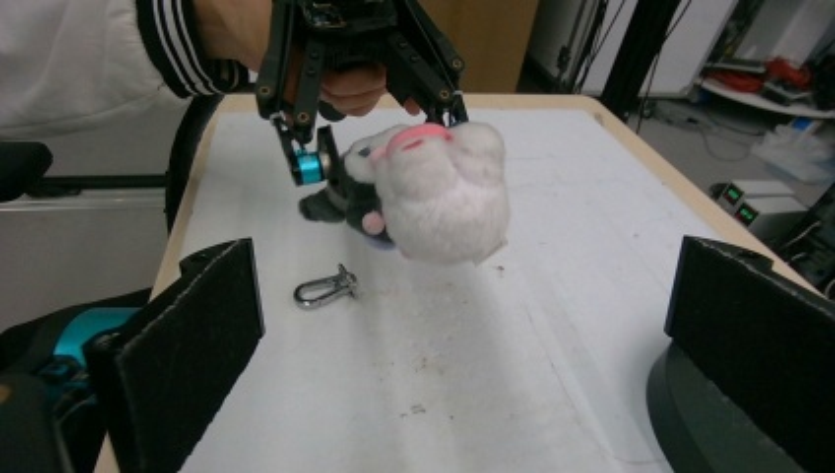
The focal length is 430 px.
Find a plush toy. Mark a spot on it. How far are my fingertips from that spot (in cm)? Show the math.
Where the fingertips would meet: at (451, 260), depth ≈ 11.2 cm
Plush toy: at (434, 194), depth ≈ 14.8 cm
Ahead = object depth − fingertip depth = 14.8 − 11.2 = 3.6 cm
Right of the fingertips ≈ -0.3 cm
Down from the fingertips ≈ -2.1 cm
Total distance = √(ahead² + right² + down²) = √(3.6² + (-0.3)² + (-2.1)²) = 4.2 cm
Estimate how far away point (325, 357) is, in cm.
28.5
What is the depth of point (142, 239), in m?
1.282
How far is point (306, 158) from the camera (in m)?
0.203
